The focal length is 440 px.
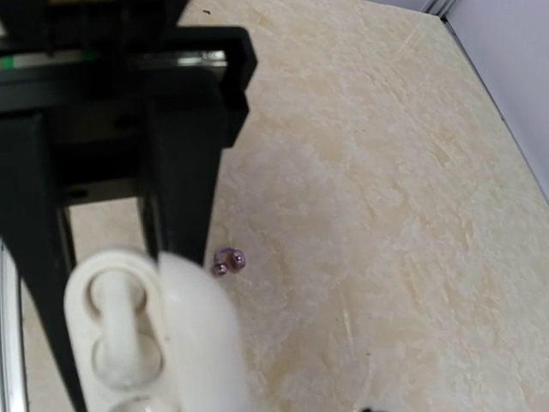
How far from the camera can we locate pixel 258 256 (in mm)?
415

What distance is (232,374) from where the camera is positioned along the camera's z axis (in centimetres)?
8.6

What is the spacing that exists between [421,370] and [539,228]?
0.325m

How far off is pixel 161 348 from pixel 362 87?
1.824 ft

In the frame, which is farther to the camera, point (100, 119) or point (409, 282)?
point (409, 282)

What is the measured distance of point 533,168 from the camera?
666mm

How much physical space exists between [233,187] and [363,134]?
0.656 feet

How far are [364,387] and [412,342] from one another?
0.245 feet

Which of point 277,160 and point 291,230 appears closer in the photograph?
point 291,230

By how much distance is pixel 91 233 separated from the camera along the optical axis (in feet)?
1.215

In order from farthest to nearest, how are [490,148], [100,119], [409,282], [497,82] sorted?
[497,82]
[490,148]
[409,282]
[100,119]

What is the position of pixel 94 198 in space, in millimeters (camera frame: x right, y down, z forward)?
(-65, -3, 156)

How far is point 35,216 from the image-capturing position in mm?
96

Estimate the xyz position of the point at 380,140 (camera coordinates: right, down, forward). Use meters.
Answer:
(0.142, -0.085, 0.551)

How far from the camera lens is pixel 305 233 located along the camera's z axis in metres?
0.445

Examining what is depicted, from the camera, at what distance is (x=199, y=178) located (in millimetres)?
112

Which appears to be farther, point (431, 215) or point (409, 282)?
point (431, 215)

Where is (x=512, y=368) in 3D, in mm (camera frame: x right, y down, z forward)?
(278, 186, 447)

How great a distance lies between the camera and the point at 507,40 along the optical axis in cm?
70.3

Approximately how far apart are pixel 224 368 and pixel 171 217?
41 millimetres

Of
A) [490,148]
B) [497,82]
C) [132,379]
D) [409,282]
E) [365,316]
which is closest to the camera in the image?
[132,379]

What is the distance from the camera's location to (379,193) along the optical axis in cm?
50.5

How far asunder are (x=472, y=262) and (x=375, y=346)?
186mm
